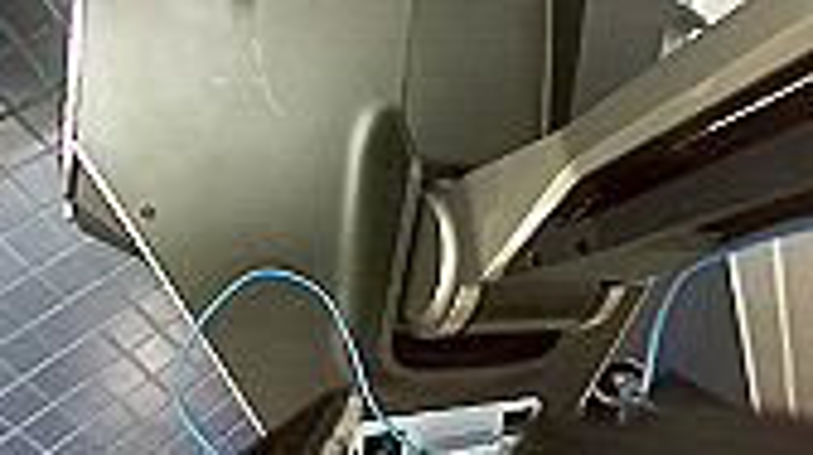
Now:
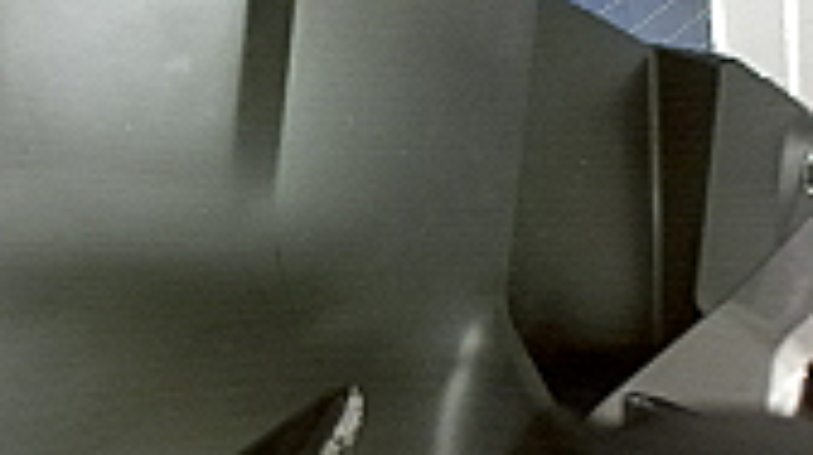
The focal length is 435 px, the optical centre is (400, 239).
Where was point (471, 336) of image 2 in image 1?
[376, 120]
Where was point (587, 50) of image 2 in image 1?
out of view
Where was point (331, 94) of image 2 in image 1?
out of view
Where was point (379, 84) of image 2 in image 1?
out of view
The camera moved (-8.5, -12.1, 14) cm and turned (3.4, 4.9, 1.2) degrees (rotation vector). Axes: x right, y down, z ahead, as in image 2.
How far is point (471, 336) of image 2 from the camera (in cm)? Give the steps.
In image 1: (376, 120)
Lens distortion: small
Without the rotation = (376, 120) rotated by (-3.4, -4.9, -1.2) degrees = (337, 147)
Disparity in y = 147 - 336 = -189 px
Pixels from centre = 147 - 239 = -92 px
Depth = (focal length * move down - pixels from centre * move ahead) / disparity = (435 * (-12.1) - (-92) * 14) / (-189) = (-5263.5 - (-1288)) / (-189) = -3975.5 / (-189) = 21.0 cm
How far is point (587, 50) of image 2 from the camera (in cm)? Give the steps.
In image 1: out of view, so can't triangulate
Depth ~ 30.4 cm
